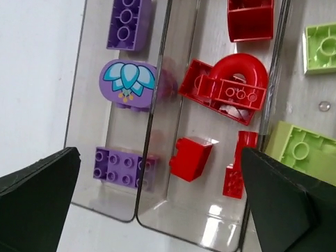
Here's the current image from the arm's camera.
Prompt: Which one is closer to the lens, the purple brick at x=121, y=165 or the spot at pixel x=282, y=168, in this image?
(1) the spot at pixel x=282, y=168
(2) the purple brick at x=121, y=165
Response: 1

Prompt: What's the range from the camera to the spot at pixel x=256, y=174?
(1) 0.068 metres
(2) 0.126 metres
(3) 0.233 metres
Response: 2

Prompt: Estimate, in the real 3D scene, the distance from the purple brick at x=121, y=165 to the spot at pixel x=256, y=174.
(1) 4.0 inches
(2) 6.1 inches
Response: 2

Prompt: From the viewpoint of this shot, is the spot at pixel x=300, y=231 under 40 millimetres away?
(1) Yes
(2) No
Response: 2

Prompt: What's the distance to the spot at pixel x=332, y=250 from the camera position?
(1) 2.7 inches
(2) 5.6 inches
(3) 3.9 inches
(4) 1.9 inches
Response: 1

